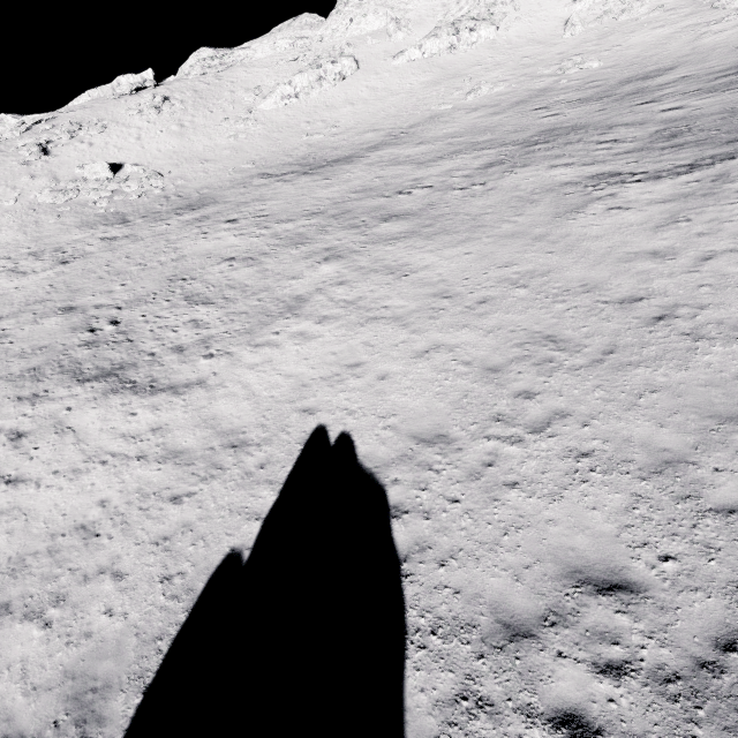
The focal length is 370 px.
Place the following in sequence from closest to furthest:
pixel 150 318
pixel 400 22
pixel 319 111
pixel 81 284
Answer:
pixel 150 318, pixel 81 284, pixel 319 111, pixel 400 22

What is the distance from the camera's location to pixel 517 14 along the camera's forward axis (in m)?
40.6

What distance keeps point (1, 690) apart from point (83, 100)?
65613 millimetres

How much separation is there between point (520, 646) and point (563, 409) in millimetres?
4728

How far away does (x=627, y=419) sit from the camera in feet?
25.1

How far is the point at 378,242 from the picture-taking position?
1684 centimetres

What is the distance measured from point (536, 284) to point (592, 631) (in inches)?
367

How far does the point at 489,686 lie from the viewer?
5.46 metres

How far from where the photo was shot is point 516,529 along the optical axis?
22.7 ft

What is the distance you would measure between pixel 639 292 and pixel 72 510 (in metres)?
16.6

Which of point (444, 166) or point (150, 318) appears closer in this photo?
point (150, 318)

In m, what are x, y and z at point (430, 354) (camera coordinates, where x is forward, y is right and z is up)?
(11.07, 1.85, 0.43)

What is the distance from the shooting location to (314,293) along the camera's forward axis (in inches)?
597

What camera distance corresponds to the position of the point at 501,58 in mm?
37250

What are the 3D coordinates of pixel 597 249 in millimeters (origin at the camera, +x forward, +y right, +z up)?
(11922, 7395, 3856)

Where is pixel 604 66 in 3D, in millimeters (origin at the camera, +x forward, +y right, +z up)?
(30844, 19711, 25302)

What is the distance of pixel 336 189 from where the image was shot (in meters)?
23.4

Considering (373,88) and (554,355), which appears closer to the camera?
(554,355)

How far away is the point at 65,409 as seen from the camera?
13180 mm

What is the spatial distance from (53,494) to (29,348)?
31.0ft

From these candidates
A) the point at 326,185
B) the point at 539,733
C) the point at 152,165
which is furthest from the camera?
the point at 152,165

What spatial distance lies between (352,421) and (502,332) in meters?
5.07

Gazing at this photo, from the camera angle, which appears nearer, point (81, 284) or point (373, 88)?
point (81, 284)
